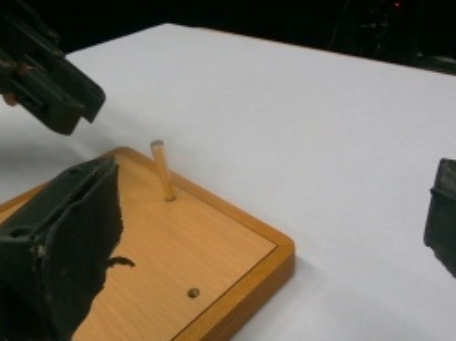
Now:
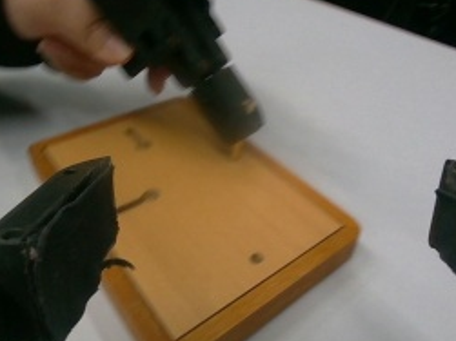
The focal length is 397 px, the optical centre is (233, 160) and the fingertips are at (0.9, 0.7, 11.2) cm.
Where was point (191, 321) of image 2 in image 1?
out of view
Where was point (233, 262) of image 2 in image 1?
[169, 301]
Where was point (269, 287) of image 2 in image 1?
[206, 320]
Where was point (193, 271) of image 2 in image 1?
[131, 317]
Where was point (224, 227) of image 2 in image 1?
[160, 268]
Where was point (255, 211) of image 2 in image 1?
[191, 246]
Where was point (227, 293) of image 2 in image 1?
[164, 333]
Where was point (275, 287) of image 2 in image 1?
[211, 319]
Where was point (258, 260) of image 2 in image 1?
[195, 294]
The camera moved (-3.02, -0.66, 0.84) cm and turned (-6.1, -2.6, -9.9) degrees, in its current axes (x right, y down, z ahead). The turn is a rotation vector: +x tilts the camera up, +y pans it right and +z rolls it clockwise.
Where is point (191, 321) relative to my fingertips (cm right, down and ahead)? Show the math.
Same point in image 1: out of view, so can't triangulate
Depth: about 16.0 cm
Right of the camera = (x - centre x) * depth / focal length = (191 - 233) * 16.0 / 397 = -1.7 cm
Down from the camera = (y - centre y) * depth / focal length = (321 - 160) * 16.0 / 397 = 6.5 cm
From the fingertips = (right, down, depth) - fingertips = (-1.7, 6.5, 16.0) - (0.9, 0.7, 11.2) = (-2.6, 5.8, 4.8) cm
Between the fingers? no
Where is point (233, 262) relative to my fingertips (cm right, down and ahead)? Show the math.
Same point in image 1: (169, 301)
Lens distortion: small
With the camera's turn undone = (169, 301) rotated by (6.1, 2.6, 9.9) degrees = (170, 243)
Disparity in x = 170 - 233 = -63 px
Pixels from centre = 170 - 233 = -63 px
Depth = (focal length * move right - pixels from centre * move ahead) / disparity = (397 * (-3.02) - (-63) * 0.84) / (-63) = (-1198.94 - (-52.92)) / (-63) = -1146.02 / (-63) = 18.2 cm
Right of the camera = (x - centre x) * depth / focal length = (233 - 233) * 18.2 / 397 = 0.0 cm
Down from the camera = (y - centre y) * depth / focal length = (262 - 160) * 18.2 / 397 = 4.7 cm
From the fingertips = (right, down, depth) - fingertips = (0.0, 4.7, 18.2) - (0.9, 0.7, 11.2) = (-0.9, 4.0, 7.0) cm
Between the fingers? no
